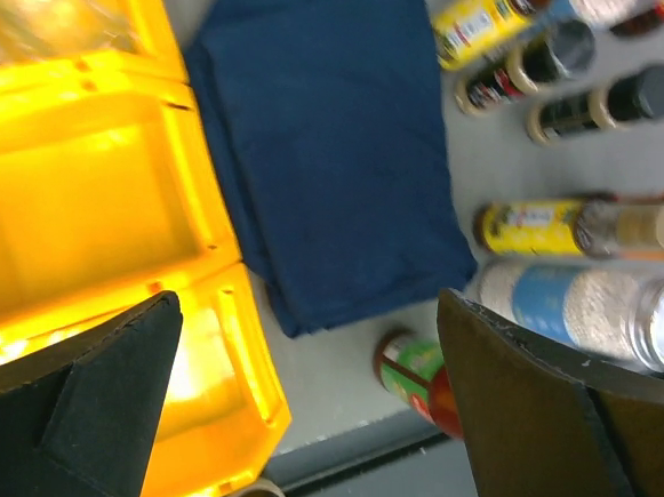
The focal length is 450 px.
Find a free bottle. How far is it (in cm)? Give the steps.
Pixel: (614, 105)
Opposite edges: (592, 88), (606, 129)
Span in pixels = sqrt((606 - 592)^2 + (129 - 88)^2) = 43 px
Real span: about 3.4 cm
Distance = focal length * real span / span in pixels = 450 * 3.4 / 43 = 35.6 cm
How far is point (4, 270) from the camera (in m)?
0.285
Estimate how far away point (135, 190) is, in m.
0.307
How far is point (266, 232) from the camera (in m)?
0.303
